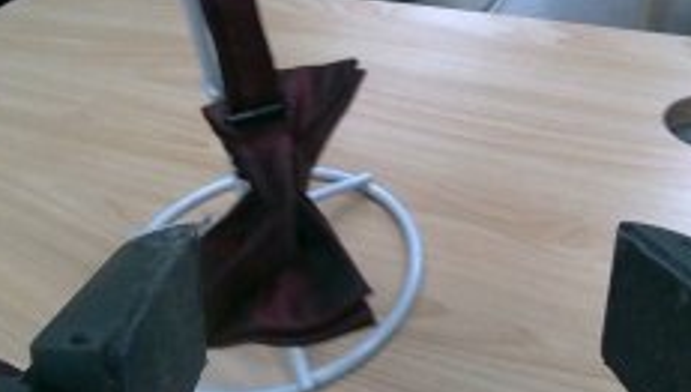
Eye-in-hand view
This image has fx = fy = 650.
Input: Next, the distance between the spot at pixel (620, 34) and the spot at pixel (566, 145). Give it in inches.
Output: Approximately 4.7 inches
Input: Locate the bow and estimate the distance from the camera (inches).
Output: (282, 237), 5.8 inches
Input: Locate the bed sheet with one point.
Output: Not in this picture
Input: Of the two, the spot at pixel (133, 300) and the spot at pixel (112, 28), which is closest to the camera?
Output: The spot at pixel (133, 300)
